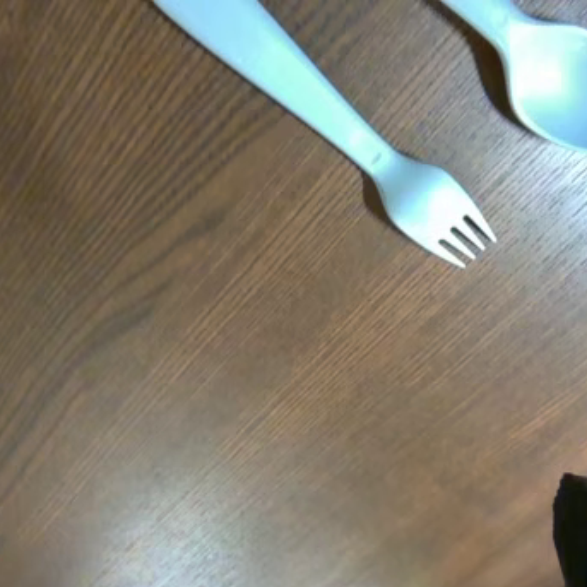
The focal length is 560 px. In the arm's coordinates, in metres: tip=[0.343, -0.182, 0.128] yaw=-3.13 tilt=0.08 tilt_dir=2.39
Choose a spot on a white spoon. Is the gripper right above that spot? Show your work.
White spoon: at (574, 100)
Going straight down, the gripper lands at: (240, 232)
Error right in the image ≈ 0.114 m
Error up in the image ≈ 0.050 m
Image right, in the arm's axes = (cos(yaw), sin(yaw)) = (cos(-3.13), sin(-3.13)) = (-1.000, -0.012)
Image up, in the arm's axes = (-sin(yaw), cos(yaw)) = (0.012, -1.000)
Move = error right * image right + error up * image up = 0.114 * (-1.000, -0.012) + 0.050 * (0.012, -1.000) = (-0.113, -0.051) m
New position = tip + move = (0.343, -0.182) + (-0.113, -0.051) = (0.230, -0.233) m
Length of the move = sqrt((-0.113)^2 + (-0.051)^2) = 0.124 m
Lined up (within 0.02 m)? 0.124 >= 0.02, so no
